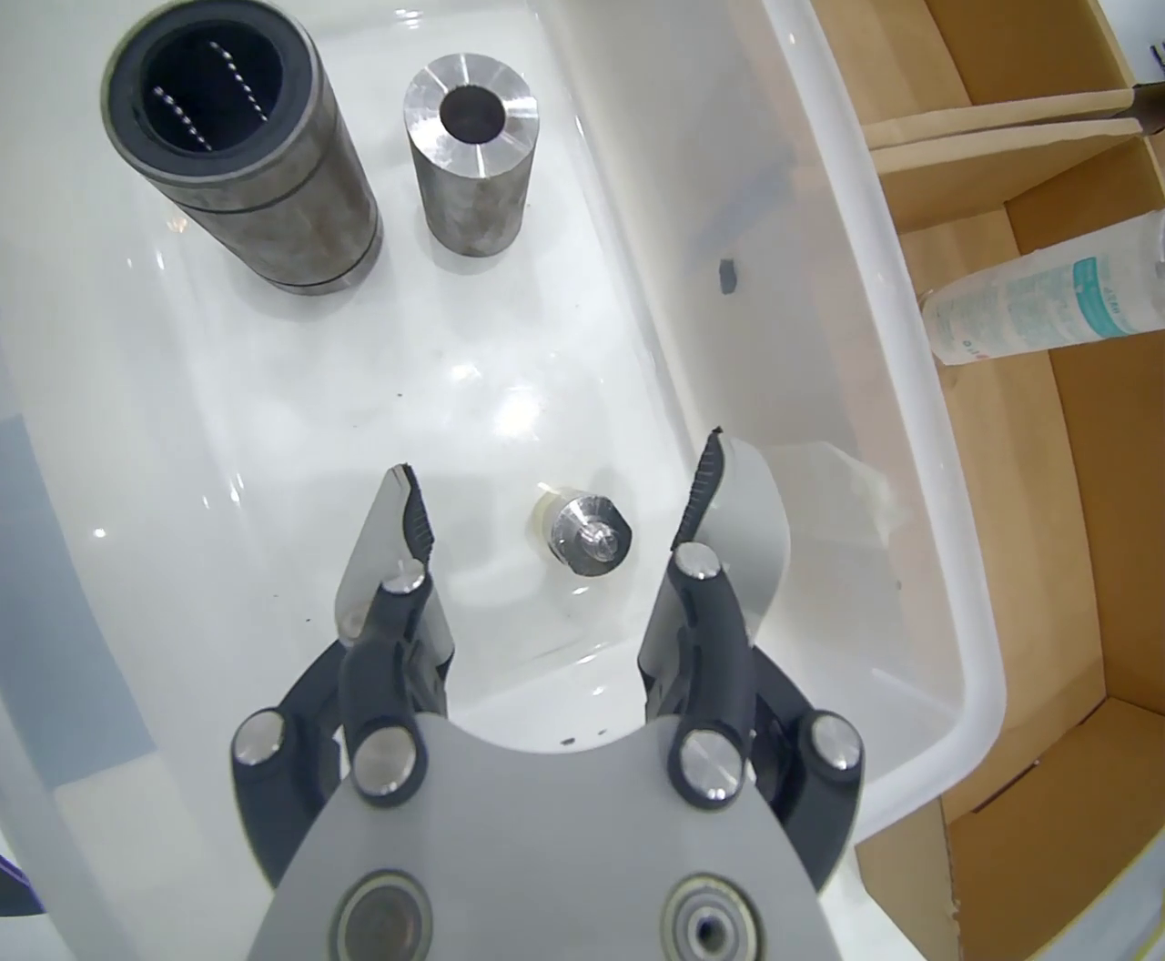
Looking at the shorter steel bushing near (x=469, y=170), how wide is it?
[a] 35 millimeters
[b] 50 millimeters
a
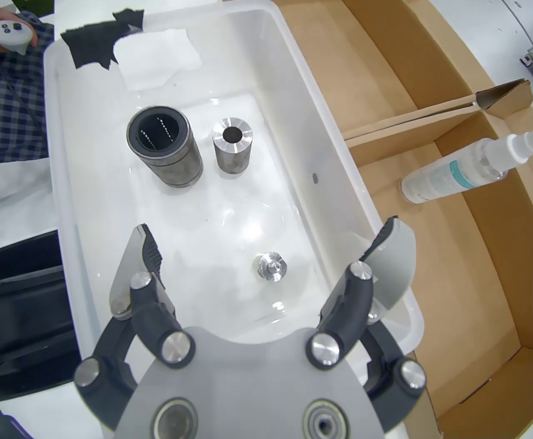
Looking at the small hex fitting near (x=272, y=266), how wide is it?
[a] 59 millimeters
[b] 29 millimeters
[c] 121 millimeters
b
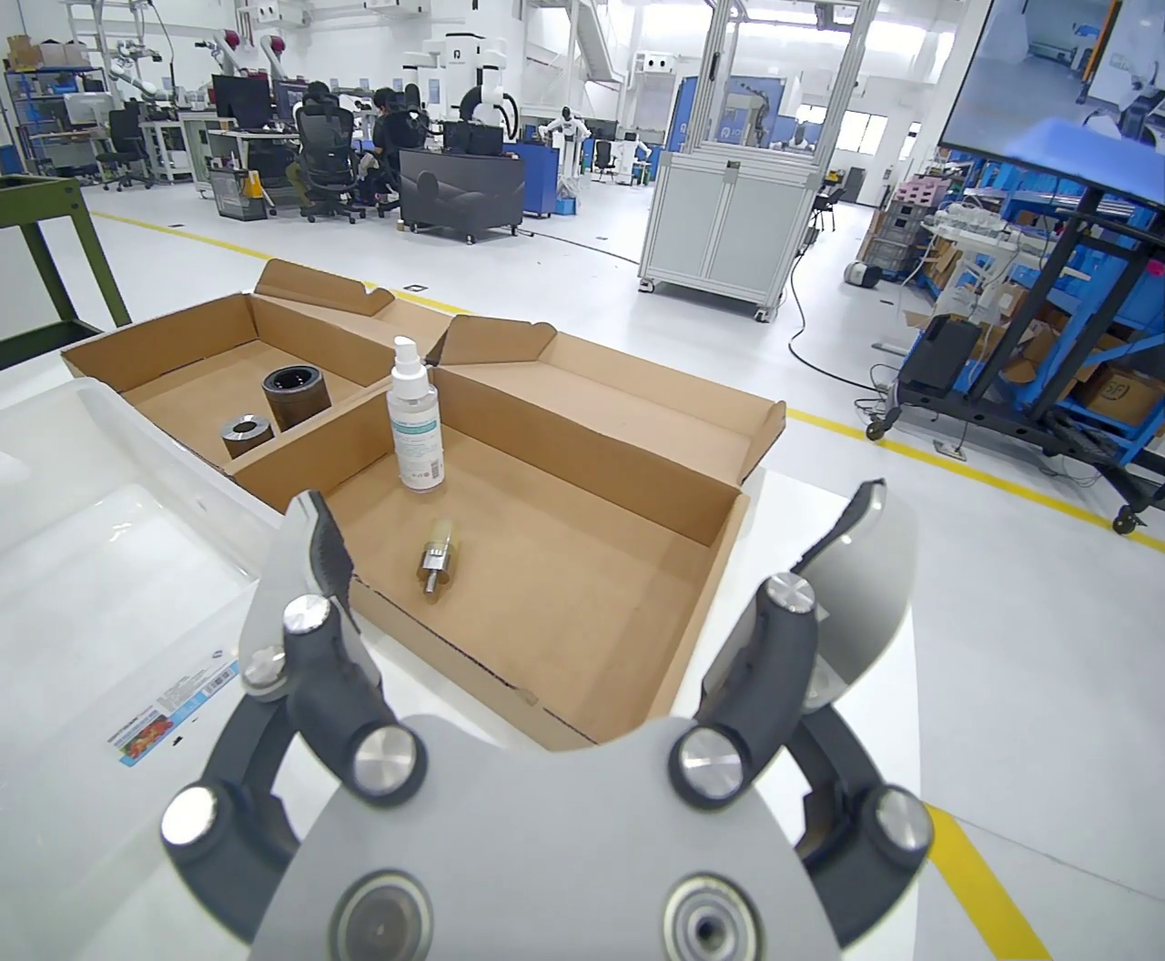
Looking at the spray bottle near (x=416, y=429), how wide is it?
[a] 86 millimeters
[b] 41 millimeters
b
